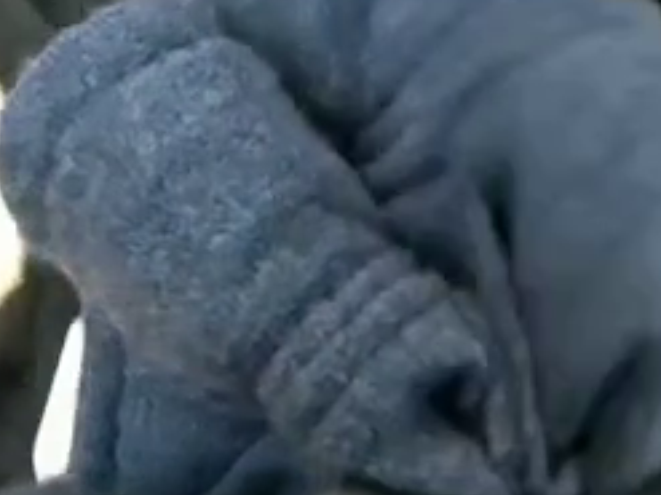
How much farther away does pixel (x=70, y=12) sit than the dark blue garment at (x=450, y=204)?
(A) 227 mm (B) 152 mm
B
How far is pixel (x=619, y=242) from where the picture was taken?
(A) 145 mm (B) 72 mm (C) 291 mm (D) 36 mm
B
How far does pixel (x=624, y=199) lie from the point of view of this shot?
(A) 20 mm (B) 38 mm (C) 136 mm (D) 72 mm
D
Report the depth value at pixel (x=416, y=325).
(A) 145 mm (B) 102 mm (C) 51 mm (D) 72 mm
D
distance from camera to pixel (x=135, y=386)?
(A) 375 mm (B) 90 mm (C) 183 mm
B
depth of pixel (x=539, y=346)
(A) 38 mm (B) 20 mm (C) 73 mm
C
Pixel (x=531, y=129) is how far from the camera?
(A) 38 mm (B) 146 mm (C) 74 mm (D) 286 mm
C
How far does pixel (x=619, y=242) sit from the dark blue garment at (x=450, y=204)? No need to be exact.
15 mm.
